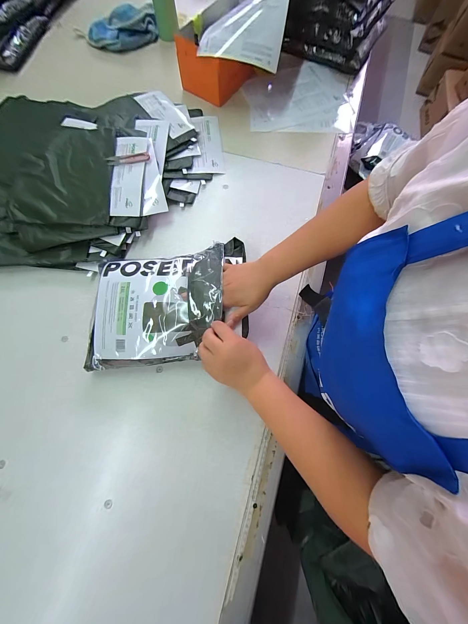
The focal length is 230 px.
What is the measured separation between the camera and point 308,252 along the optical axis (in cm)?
37.1

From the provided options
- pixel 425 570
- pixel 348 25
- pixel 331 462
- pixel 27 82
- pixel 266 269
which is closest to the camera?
pixel 425 570

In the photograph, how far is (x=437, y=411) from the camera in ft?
0.514

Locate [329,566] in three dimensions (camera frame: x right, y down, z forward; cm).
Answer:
(24.4, 64.9, 58.3)

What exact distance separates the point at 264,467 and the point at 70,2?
1.596 metres

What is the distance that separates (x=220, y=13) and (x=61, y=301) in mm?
907

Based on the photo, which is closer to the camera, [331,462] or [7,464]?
[331,462]

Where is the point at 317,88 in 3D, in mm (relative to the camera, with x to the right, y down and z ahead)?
(271, -726, 742)

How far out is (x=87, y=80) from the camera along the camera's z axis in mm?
756

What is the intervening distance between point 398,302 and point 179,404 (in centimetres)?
40.9

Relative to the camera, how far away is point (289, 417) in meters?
0.316

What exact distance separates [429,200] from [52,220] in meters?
0.683

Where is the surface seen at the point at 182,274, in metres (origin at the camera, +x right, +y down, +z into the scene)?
(-0.102, -0.075, 0.453)

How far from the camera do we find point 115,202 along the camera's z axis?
528 mm

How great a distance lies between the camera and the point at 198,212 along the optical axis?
578mm

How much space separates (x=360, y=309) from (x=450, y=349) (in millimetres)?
65

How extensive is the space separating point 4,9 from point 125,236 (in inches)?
32.08

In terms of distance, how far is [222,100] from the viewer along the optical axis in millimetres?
756

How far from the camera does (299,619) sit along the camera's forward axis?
105.4 cm

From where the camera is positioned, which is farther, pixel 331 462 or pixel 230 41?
pixel 230 41

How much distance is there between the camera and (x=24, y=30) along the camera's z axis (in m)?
0.707

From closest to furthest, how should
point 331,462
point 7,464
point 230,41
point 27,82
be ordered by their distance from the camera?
point 331,462, point 7,464, point 230,41, point 27,82

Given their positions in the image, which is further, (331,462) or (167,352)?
(167,352)
